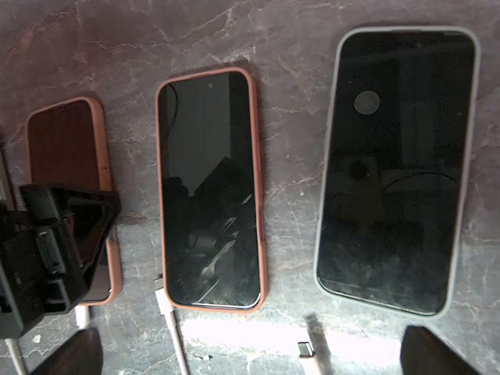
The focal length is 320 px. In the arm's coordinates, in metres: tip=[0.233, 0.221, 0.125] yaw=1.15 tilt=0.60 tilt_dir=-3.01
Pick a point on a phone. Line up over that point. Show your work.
Phone: at (406, 71)
Going straight down, the gripper lands at: (309, 259)
Error right in the picture ≈ 0.057 m
Error up in the picture ≈ 0.105 m
Picture right, in the arm's axes = (cos(yaw), sin(yaw)) = (cos(1.15), sin(1.15)) = (0.408, 0.913)
Picture up, in the arm's axes = (-sin(yaw), cos(yaw)) = (-0.913, 0.408)
Move = error right * picture right + error up * picture up = 0.057 * (0.408, 0.913) + 0.105 * (-0.913, 0.408) = (-0.073, 0.095) m
New position = tip + move = (0.233, 0.221) + (-0.073, 0.095) = (0.160, 0.316) m
Distance to move = sqrt((-0.073)^2 + 0.095^2) = 0.120 m
Lined up to begin with (within 0.02 m)? 0.120 >= 0.02, so no
